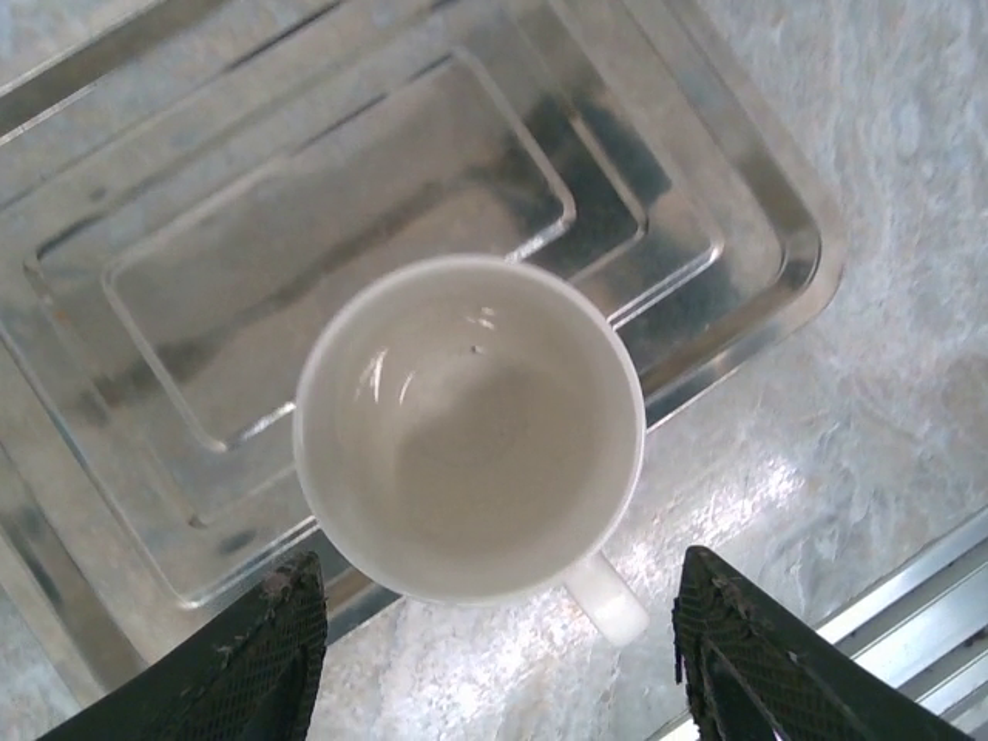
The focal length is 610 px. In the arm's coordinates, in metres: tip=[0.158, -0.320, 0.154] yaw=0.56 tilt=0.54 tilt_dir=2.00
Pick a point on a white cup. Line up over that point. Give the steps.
White cup: pixel (468, 425)
Going straight down, the gripper lands at: (470, 479)
Offset right in the picture ~ -0.001 m
Offset up in the picture ~ 0.021 m
Picture right, in the arm's axes = (cos(yaw), sin(yaw)) = (cos(0.56), sin(0.56)) = (0.847, 0.531)
Picture up, in the arm's axes = (-sin(yaw), cos(yaw)) = (-0.531, 0.847)
Move = offset right * picture right + offset up * picture up = -0.001 * (0.847, 0.531) + 0.021 * (-0.531, 0.847) = (-0.012, 0.017) m
Goal = tip + move = (0.158, -0.320) + (-0.012, 0.017) = (0.146, -0.303) m
Length of the move = sqrt((-0.012)**2 + 0.017**2) = 0.021 m
Already lined up (within 0.02 m)? 0.021 >= 0.02, so no
